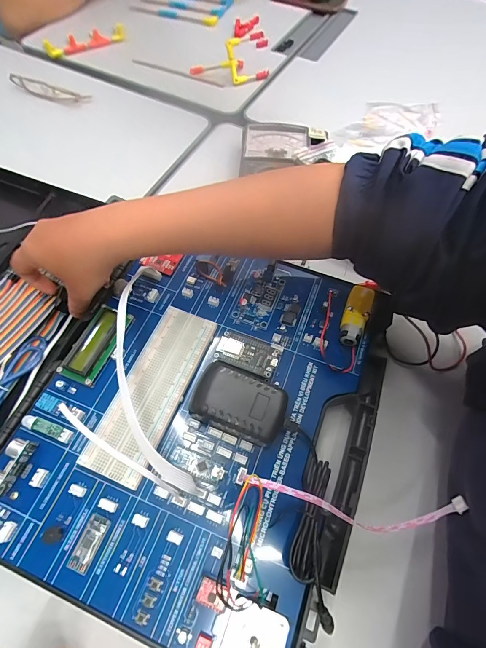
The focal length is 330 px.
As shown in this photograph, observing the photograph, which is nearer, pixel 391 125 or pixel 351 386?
pixel 351 386

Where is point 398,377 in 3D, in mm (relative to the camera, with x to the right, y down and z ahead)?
(171, 60, 365)

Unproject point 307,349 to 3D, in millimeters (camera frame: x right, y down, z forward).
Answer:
(65, 26, 333)

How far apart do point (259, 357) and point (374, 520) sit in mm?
176

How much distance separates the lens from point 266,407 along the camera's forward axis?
270 millimetres

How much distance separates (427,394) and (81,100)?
673 millimetres

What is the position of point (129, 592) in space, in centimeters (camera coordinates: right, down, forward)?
(-8.4, 19.9, 23.5)

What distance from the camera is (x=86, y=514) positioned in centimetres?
25.6

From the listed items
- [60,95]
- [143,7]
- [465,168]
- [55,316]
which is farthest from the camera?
[143,7]

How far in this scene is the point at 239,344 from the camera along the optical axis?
0.317 m

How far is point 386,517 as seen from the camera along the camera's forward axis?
290 mm

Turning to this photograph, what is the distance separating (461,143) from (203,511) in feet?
1.029

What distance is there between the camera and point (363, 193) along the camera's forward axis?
0.256m

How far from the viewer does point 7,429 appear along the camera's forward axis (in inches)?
11.03

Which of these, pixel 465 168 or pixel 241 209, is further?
pixel 241 209

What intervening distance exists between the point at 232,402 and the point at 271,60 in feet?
2.299

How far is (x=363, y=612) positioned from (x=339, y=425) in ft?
0.490

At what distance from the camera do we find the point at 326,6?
0.707 m

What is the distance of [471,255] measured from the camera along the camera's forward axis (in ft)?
0.694

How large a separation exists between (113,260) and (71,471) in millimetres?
181

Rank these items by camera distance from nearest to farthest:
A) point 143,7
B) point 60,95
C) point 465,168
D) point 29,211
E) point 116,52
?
point 465,168 < point 29,211 < point 60,95 < point 116,52 < point 143,7

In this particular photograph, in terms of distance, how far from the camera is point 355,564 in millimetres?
278

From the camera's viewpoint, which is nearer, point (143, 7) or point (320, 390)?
point (320, 390)
